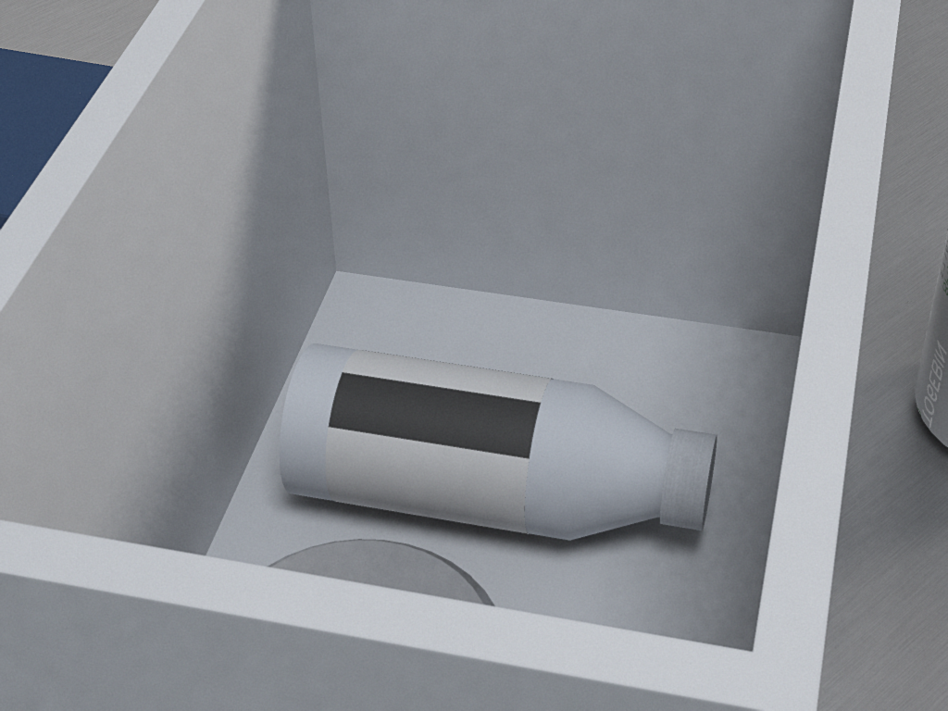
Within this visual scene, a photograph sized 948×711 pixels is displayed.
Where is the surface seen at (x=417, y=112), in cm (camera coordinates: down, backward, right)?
(-8.3, -60.3, -1.9)

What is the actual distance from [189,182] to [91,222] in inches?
2.59

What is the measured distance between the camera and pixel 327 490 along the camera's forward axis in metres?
0.554

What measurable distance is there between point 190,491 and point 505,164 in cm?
16.2

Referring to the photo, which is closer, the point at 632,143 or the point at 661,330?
the point at 632,143

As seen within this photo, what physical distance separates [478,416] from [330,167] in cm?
13.6

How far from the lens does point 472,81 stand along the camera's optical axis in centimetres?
58.9

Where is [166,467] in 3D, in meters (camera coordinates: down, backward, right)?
(0.033, -0.513, -0.090)

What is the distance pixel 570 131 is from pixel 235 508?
0.168 m

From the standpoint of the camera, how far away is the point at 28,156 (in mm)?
676

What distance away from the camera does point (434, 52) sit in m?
0.585

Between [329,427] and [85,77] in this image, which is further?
[85,77]

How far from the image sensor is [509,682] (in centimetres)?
32.4

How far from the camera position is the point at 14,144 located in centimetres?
68.2

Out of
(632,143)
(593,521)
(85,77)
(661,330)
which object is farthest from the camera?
(85,77)

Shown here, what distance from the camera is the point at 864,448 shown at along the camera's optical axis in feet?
1.946

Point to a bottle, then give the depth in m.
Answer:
[484, 447], 0.534 m

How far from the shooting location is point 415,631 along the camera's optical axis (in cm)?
32.6
